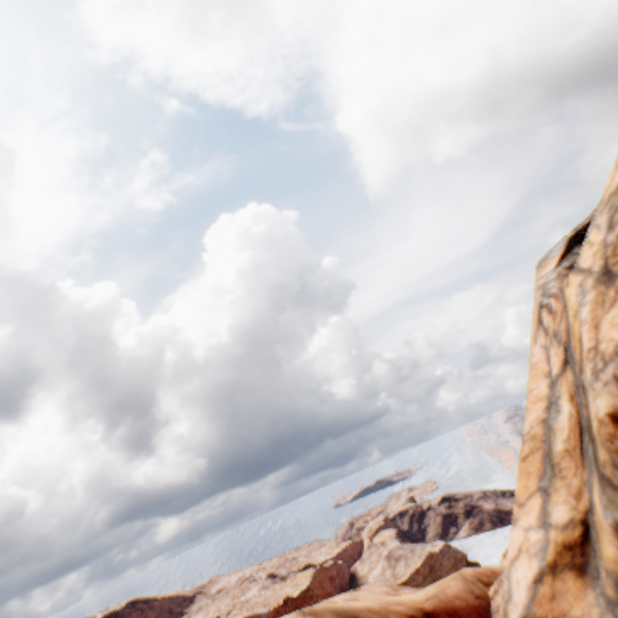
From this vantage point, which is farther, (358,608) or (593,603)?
(358,608)

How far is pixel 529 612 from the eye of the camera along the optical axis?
20.7ft

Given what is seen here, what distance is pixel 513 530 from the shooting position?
7069 mm

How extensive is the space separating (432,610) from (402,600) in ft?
5.67

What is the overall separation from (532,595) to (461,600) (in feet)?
29.2

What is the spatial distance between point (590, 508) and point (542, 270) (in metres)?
5.08

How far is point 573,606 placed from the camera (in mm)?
5760

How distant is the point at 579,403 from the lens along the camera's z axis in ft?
20.6

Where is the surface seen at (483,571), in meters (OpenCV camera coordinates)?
(4.62, 7.11, 15.61)

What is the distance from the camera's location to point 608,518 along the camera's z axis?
5301 mm

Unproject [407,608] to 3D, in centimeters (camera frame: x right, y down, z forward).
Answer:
(222, 708, 1347)

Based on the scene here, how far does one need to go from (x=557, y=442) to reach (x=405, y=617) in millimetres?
8318

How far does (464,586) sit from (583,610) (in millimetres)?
10164

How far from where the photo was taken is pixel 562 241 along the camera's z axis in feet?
34.0

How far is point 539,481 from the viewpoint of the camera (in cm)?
696

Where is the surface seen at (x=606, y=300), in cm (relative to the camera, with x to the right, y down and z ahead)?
(297, -11, 579)

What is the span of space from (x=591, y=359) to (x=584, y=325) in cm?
45

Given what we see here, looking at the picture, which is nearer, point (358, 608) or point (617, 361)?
point (617, 361)

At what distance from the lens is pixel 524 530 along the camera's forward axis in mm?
6890

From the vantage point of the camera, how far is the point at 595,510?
573 cm
